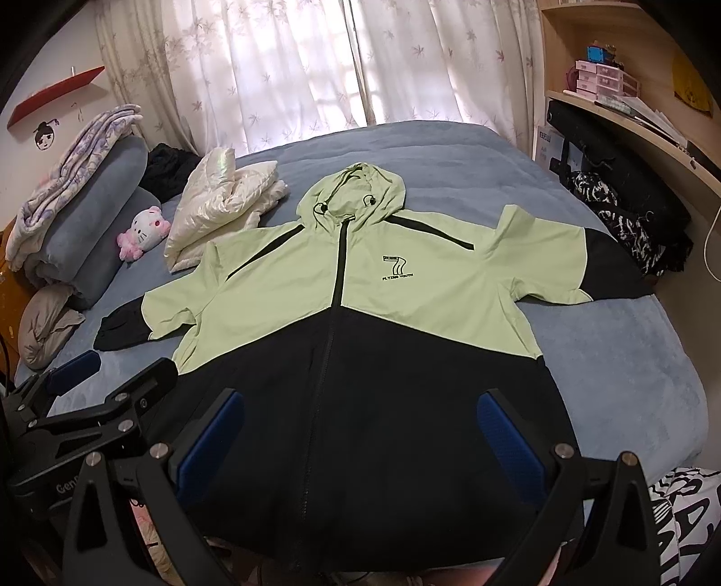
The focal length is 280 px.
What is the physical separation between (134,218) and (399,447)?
106.7cm

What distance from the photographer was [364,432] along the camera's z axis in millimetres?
263

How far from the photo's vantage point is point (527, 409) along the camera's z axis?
24.2cm

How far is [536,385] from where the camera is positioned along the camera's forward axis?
25.6cm

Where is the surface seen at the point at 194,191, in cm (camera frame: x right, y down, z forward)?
(-41.0, -29.4, 54.7)

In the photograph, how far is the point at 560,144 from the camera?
795 mm

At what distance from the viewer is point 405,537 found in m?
0.18

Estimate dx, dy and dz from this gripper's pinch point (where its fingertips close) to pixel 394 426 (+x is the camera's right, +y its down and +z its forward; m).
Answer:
(0.033, 0.081, 0.134)

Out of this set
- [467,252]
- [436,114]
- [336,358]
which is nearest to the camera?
[336,358]

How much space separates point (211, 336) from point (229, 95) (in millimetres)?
1316

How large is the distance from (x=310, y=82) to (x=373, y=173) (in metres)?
0.82

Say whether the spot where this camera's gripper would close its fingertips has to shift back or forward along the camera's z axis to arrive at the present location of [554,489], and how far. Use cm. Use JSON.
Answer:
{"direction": "back", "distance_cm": 8.1}

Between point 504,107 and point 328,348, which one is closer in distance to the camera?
point 328,348

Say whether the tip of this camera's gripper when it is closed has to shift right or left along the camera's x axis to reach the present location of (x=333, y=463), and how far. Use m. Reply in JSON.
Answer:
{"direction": "left", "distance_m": 0.028}

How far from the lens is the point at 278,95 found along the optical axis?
0.99 metres

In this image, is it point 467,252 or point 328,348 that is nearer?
point 328,348

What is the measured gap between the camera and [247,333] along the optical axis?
1.283ft

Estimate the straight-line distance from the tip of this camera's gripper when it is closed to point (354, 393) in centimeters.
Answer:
17.7

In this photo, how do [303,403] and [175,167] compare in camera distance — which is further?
[175,167]

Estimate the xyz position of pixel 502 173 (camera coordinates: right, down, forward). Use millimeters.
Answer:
(388, -378, 624)

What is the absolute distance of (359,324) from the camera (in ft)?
1.23

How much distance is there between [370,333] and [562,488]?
0.32 metres

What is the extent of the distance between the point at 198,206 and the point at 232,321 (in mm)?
306

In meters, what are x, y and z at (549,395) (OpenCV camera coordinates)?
(0.205, 0.092, 0.242)

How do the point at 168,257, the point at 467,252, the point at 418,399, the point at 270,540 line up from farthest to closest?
the point at 168,257, the point at 467,252, the point at 418,399, the point at 270,540

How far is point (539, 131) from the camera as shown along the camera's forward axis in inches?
35.63

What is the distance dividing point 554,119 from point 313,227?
1.09m
